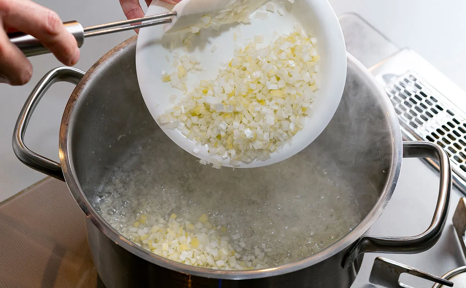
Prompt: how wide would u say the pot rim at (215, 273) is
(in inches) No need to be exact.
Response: 10 in wide.

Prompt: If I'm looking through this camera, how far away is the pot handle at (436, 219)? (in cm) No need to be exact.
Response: Roughly 49 cm from the viewpoint.

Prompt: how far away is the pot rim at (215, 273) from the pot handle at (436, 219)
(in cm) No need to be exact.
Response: Somewhere around 19 cm.

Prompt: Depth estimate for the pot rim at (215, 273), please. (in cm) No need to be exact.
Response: 45 cm from the camera.

